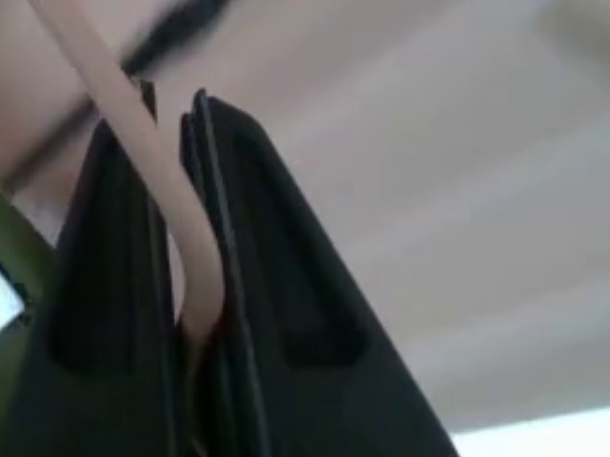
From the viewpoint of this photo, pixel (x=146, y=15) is 79.1 cm away.
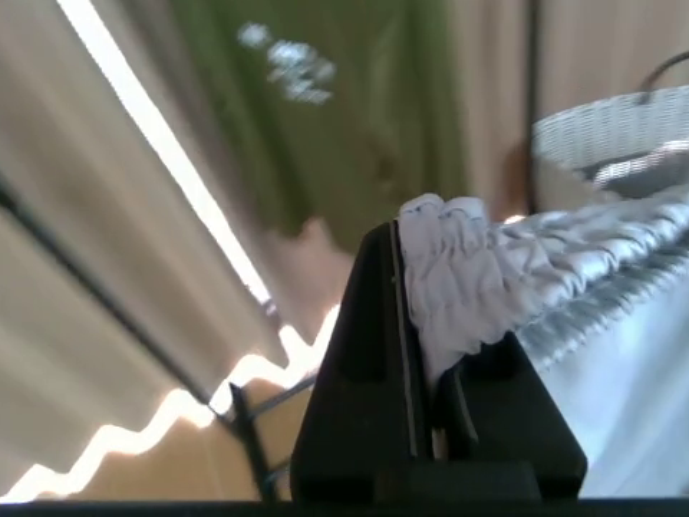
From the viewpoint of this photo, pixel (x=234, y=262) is 96.6 cm away.
